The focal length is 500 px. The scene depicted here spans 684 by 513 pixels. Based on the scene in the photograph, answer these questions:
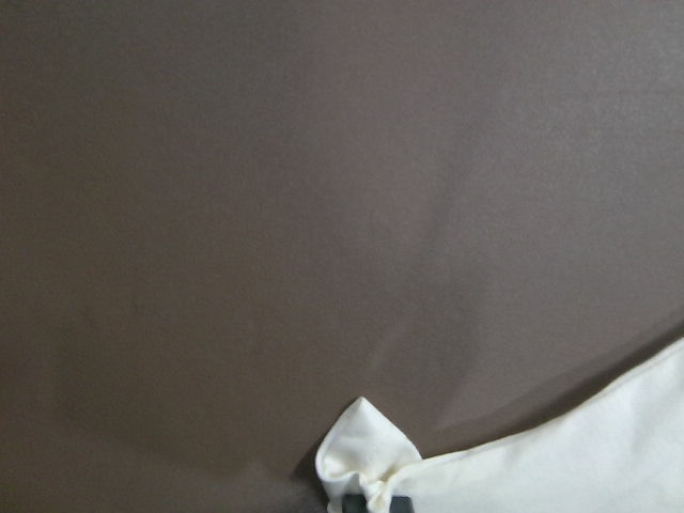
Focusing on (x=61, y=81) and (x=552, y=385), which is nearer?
(x=61, y=81)

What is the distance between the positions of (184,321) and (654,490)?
16.6 centimetres

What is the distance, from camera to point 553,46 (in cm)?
16.4

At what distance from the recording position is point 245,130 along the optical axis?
0.504 ft

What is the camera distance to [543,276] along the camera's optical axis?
165 millimetres

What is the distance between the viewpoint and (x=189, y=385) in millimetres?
151

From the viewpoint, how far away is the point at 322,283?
6.15 inches

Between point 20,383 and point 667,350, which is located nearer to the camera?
point 20,383

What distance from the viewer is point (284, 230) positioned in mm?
155

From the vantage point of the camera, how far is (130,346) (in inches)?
5.87

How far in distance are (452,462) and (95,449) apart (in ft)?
0.359

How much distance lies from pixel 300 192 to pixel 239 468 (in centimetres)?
8.8

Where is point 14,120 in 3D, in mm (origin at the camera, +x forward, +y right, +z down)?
(144, -95, -41)

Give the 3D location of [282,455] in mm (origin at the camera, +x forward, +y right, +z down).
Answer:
(155, -19, 61)

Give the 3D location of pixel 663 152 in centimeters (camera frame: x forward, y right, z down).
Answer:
(17.0, 11.0, -3.7)

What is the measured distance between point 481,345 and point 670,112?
10.4 centimetres

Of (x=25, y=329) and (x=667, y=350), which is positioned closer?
(x=25, y=329)

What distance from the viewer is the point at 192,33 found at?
0.495ft

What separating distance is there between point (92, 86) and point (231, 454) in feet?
0.389

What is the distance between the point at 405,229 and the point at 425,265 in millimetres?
13

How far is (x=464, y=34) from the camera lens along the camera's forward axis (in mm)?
161
